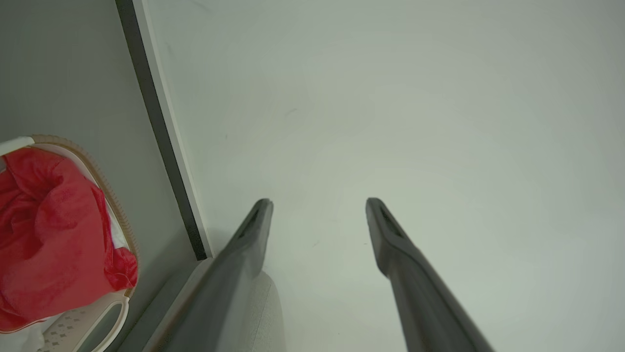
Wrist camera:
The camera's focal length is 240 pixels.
Input: If I'm looking through this camera, how far away is the clothing seen at (49, 230)?
[A] 0.53 metres
[B] 1.07 metres
[C] 0.27 metres
Output: C
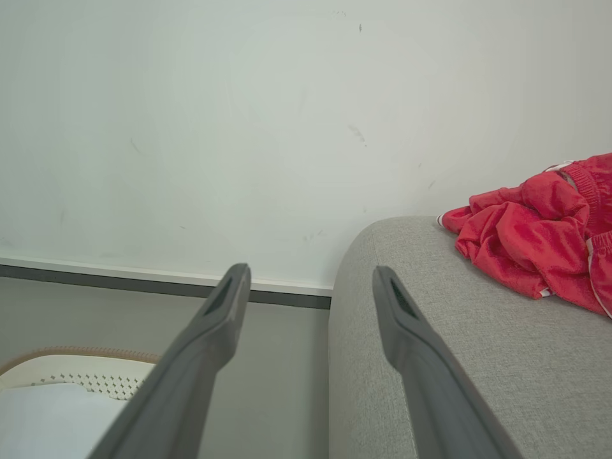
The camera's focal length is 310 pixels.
Input: If I'm looking through this camera, how far away is the clothing seen at (577, 242)?
[A] 0.16 metres
[B] 0.28 metres
Output: B
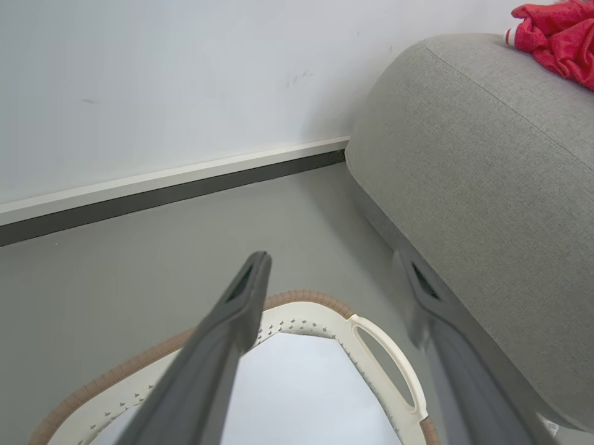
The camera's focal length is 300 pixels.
Input: If I'm looking through this camera, how far away is the spot at pixel (215, 130)?
[A] 0.33 metres
[B] 0.50 metres
[C] 0.75 metres
[D] 1.13 metres
Output: B
